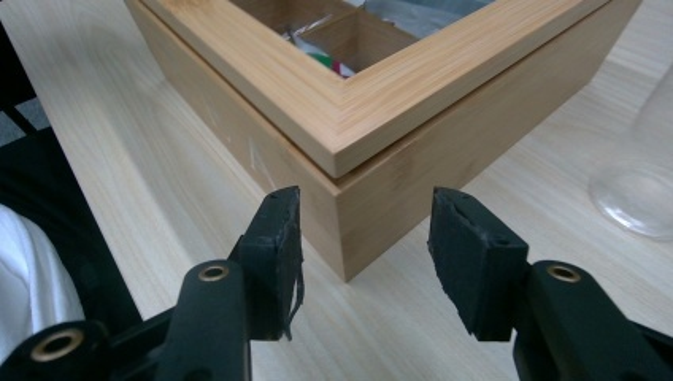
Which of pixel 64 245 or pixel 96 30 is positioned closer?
pixel 64 245

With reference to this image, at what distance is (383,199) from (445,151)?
36 millimetres

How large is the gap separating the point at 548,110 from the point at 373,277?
155mm

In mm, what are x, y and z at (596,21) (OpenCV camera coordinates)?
(128, -83, 169)

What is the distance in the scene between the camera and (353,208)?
0.122m

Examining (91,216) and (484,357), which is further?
(91,216)

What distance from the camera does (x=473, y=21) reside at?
13.2 centimetres

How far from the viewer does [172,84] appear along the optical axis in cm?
27.0

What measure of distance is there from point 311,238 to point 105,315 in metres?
0.152

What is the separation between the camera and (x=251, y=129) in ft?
0.477

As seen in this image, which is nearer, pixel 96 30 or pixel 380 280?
pixel 380 280

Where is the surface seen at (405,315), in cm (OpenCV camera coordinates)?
(3.2, 5.7, 15.7)

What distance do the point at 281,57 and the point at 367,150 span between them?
0.160 feet

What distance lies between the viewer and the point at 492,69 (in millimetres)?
125

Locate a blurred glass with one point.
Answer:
(640,159)

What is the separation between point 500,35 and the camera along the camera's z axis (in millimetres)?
126

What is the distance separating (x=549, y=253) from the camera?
0.170 metres

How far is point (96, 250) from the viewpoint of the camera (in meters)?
0.246
